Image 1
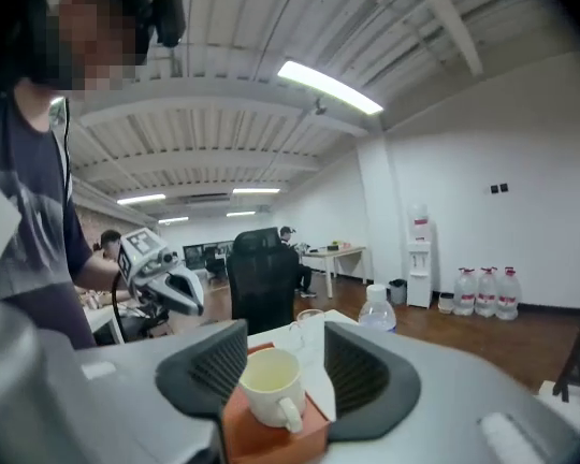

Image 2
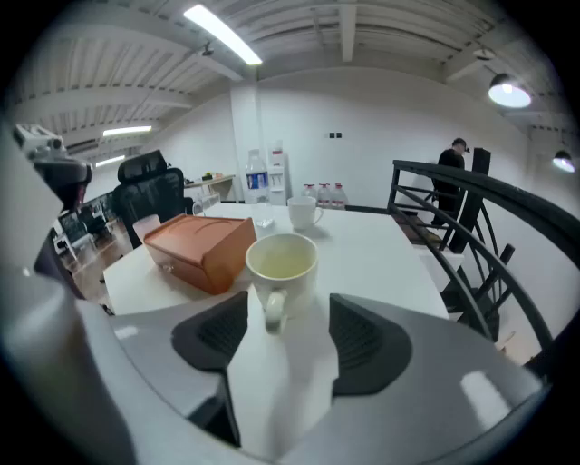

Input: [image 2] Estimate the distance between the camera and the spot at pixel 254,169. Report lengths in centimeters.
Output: 36 cm
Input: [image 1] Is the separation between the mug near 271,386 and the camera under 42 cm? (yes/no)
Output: Yes
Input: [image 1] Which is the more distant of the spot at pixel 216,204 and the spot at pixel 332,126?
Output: The spot at pixel 216,204
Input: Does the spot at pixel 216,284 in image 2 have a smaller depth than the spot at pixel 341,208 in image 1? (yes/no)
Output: Yes
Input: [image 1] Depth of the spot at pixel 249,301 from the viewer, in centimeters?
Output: 97 cm
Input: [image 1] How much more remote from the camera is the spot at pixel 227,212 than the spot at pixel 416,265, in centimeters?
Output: 334 cm
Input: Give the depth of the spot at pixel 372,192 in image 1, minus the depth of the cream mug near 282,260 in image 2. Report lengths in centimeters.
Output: 229 cm
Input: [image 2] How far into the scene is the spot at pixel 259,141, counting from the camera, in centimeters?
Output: 232 cm
